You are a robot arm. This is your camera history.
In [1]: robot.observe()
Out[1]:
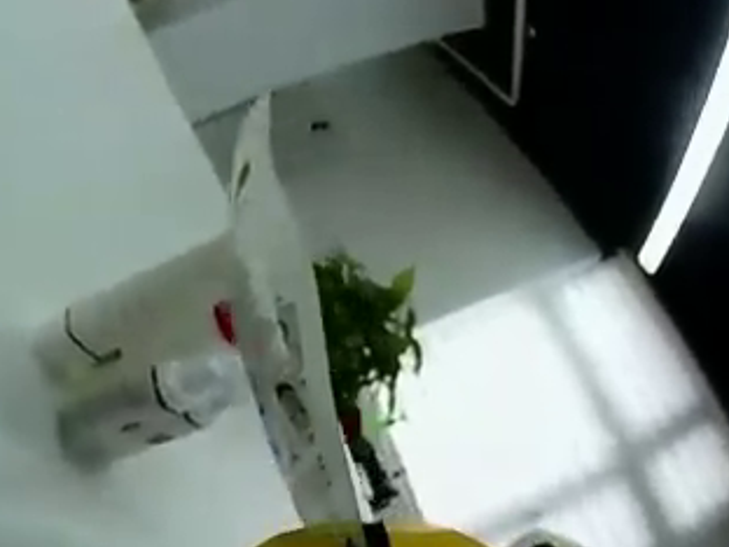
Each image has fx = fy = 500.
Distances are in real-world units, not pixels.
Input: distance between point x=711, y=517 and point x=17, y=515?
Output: 282 cm
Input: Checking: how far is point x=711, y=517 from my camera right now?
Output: 185 cm
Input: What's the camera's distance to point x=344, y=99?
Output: 346 cm
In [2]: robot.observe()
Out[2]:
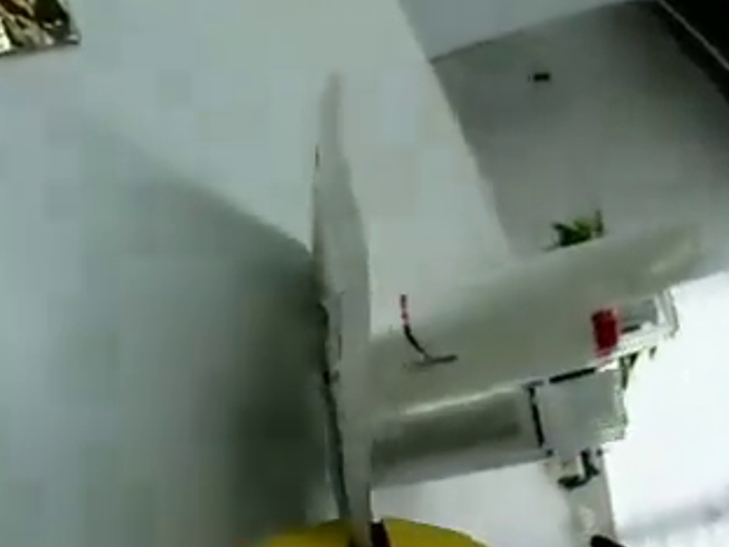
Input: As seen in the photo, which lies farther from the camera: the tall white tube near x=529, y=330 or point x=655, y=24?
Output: point x=655, y=24
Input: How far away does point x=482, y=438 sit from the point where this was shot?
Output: 21 cm
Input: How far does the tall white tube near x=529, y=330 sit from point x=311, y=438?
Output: 12 cm
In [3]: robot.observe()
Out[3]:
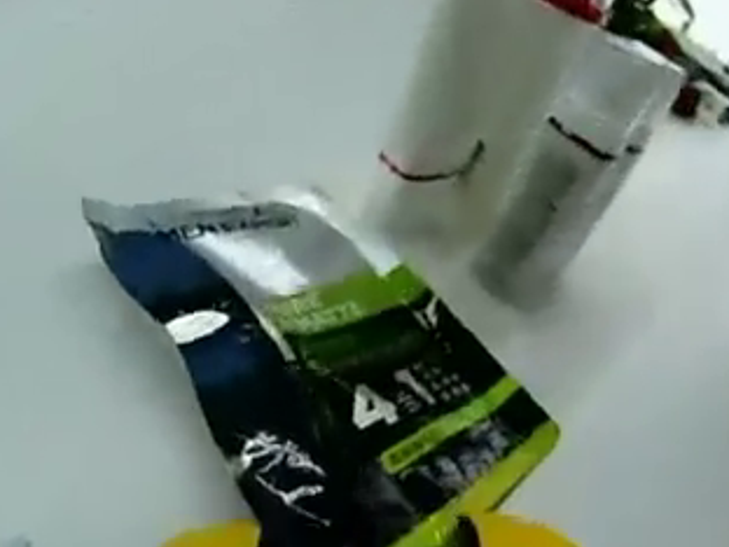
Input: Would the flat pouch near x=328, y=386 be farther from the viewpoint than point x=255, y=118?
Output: no
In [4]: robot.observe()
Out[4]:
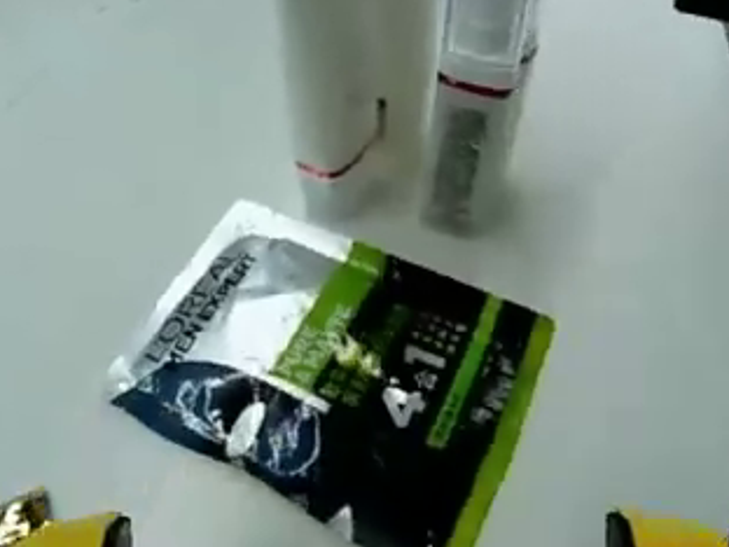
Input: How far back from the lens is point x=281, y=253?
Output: 22 cm
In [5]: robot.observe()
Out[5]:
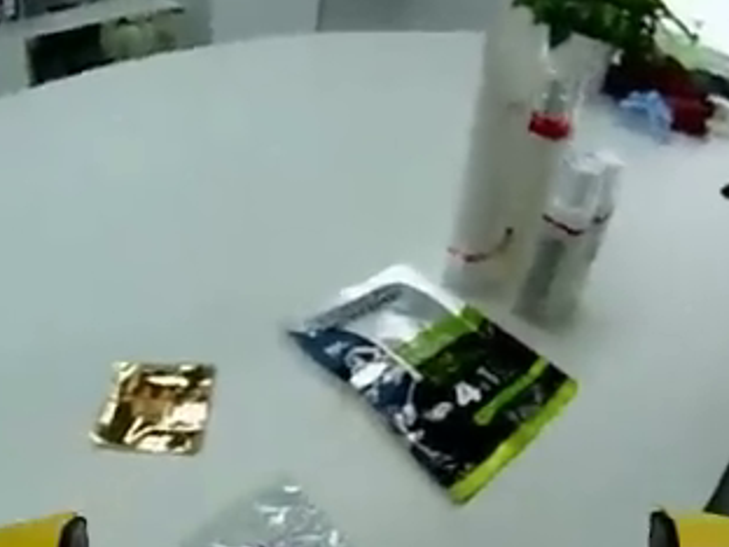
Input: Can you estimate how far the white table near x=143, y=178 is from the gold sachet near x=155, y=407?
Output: 30 cm
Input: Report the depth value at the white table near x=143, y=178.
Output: 47 cm
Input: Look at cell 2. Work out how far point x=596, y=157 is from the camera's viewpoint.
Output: 260 cm
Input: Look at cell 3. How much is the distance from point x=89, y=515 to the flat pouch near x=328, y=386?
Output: 8 cm
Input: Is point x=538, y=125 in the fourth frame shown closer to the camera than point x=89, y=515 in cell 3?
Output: no
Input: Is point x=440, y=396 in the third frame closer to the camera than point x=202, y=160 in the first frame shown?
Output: yes
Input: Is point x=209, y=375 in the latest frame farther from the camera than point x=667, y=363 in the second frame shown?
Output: no
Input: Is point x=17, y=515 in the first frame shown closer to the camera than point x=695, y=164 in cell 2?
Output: yes
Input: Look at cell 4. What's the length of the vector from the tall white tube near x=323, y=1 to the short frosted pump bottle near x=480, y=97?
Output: 6 cm
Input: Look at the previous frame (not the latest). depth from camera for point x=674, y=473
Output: 16 cm
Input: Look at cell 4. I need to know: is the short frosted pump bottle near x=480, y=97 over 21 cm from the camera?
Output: no
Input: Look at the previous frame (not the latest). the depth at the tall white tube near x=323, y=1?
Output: 15 cm
